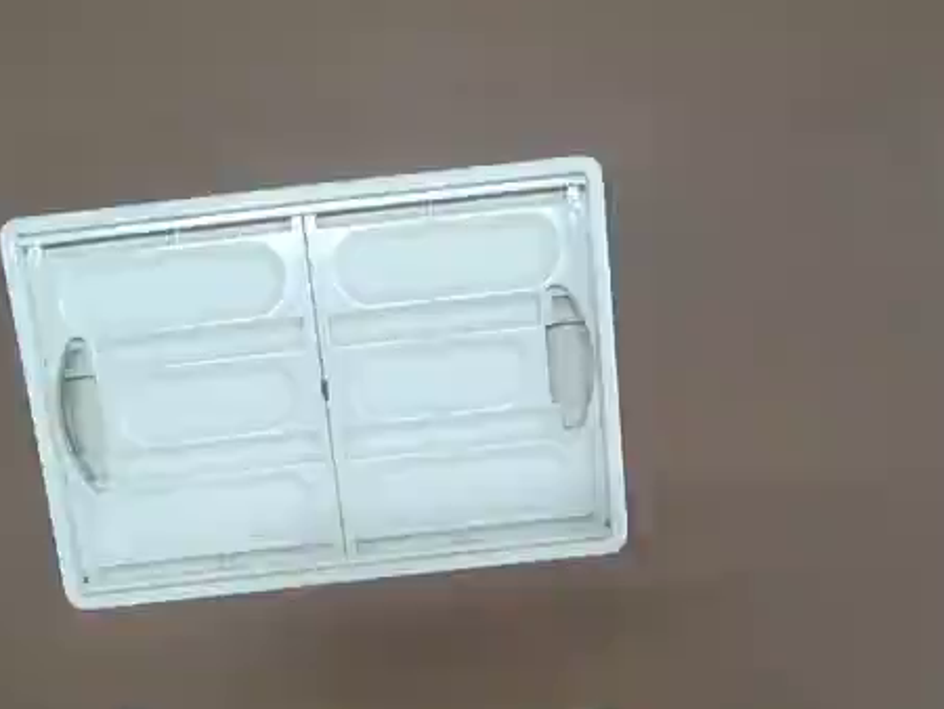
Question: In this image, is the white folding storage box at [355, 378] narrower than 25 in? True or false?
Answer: True.

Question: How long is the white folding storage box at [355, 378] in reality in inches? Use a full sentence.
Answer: End to end, the white folding storage box at [355, 378] spans about 16.5 in.

